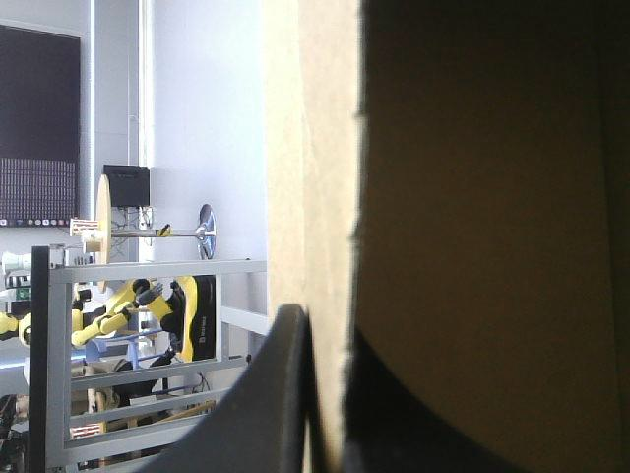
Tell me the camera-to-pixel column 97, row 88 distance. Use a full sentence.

Pixel column 97, row 88 sits 420 cm from the camera.

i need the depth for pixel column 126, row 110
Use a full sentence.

Pixel column 126, row 110 is at a depth of 431 cm.

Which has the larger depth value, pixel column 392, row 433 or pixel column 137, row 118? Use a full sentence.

Checking pixel column 392, row 433 against pixel column 137, row 118, the farther from the camera turns out to be pixel column 137, row 118.

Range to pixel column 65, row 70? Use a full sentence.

The camera is separated from pixel column 65, row 70 by 410 cm.

